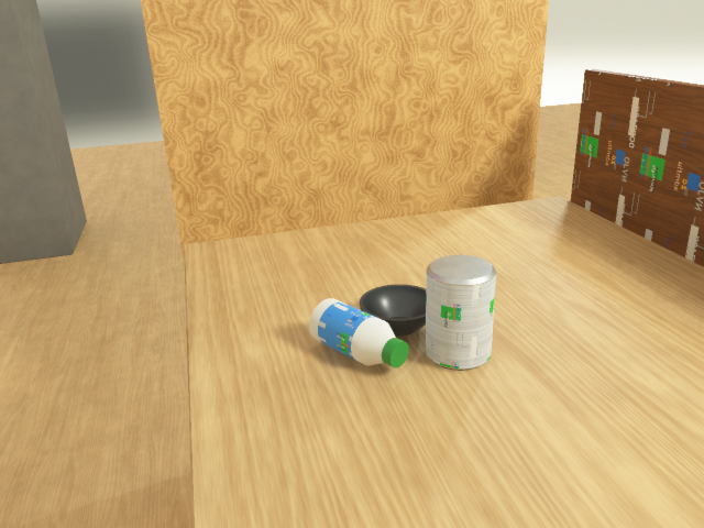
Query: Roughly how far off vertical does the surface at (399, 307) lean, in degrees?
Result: around 44 degrees
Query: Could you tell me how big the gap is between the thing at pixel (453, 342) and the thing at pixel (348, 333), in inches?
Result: around 1.1 in
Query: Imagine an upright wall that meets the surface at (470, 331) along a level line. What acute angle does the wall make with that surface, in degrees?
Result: around 0 degrees
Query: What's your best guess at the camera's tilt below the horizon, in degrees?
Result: around 24 degrees
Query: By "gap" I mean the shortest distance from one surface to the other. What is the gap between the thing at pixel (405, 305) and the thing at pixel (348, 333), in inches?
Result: around 0.2 in
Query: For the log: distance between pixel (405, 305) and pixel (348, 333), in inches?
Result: around 5.5 in
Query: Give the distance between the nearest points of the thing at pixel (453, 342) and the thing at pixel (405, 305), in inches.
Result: around 0.3 in
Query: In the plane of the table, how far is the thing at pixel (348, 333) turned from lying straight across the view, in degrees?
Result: around 46 degrees
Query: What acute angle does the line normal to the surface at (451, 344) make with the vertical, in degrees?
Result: around 90 degrees
